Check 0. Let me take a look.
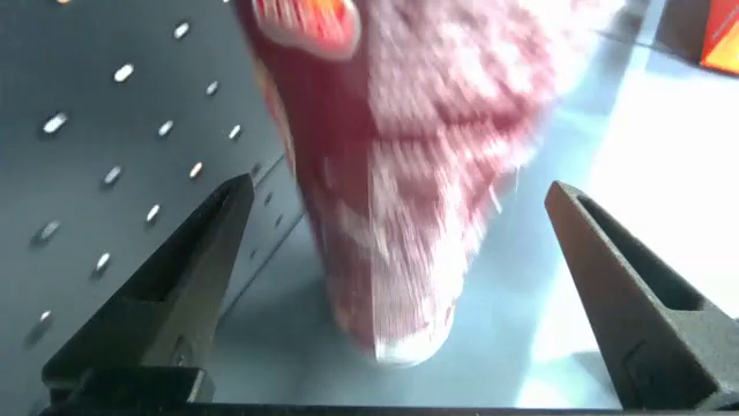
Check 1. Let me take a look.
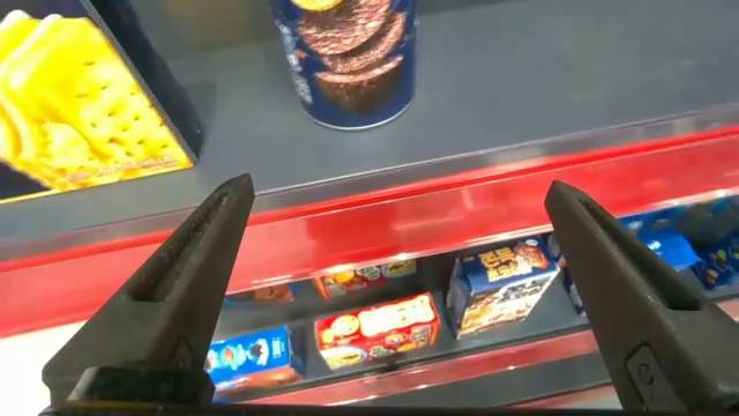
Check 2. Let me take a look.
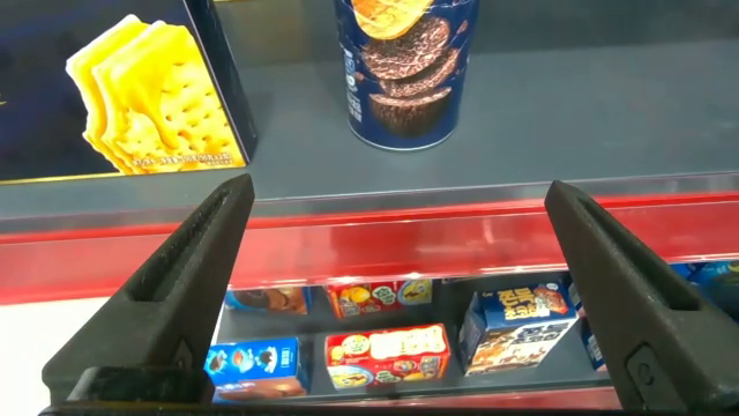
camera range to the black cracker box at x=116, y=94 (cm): 17.0
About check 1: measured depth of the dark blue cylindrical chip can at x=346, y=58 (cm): 16.1
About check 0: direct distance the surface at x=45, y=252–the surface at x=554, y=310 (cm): 22.9
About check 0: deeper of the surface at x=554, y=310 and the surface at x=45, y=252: surface at x=554, y=310
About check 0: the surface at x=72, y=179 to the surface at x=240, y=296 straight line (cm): 12.3
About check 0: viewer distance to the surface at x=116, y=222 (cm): 12.7
